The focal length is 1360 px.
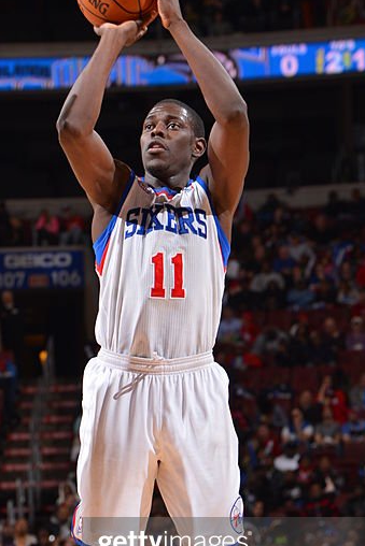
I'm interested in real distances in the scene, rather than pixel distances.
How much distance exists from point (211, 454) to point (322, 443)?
11905mm

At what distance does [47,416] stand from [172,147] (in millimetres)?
15263

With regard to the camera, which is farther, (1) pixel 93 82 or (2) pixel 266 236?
(2) pixel 266 236

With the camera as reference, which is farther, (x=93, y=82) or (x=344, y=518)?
(x=344, y=518)

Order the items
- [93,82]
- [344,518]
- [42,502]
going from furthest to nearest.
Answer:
[42,502] > [344,518] > [93,82]

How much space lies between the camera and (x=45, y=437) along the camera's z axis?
19237mm

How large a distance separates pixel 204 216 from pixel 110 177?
395mm

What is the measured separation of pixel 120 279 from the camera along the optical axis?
17.1 feet

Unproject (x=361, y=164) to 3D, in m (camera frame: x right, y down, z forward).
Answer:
(3.29, -1.98, 25.39)

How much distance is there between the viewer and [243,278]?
2146 centimetres

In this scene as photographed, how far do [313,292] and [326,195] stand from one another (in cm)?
400

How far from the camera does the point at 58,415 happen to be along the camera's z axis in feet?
67.2

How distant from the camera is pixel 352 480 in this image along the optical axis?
15830 mm

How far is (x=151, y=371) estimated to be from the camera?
5.15m

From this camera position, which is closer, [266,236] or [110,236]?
[110,236]

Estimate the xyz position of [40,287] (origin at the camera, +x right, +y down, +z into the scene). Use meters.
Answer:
(-2.45, 0.25, 23.49)

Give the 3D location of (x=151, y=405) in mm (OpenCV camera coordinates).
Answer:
(-117, 498, 5089)

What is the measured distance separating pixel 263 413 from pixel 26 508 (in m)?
3.33

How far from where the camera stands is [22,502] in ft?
54.8

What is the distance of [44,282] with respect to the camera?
23.5 meters

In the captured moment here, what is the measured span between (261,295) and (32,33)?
10.9m

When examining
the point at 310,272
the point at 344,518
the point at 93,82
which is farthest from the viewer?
the point at 310,272

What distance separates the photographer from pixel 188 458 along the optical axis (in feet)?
16.5
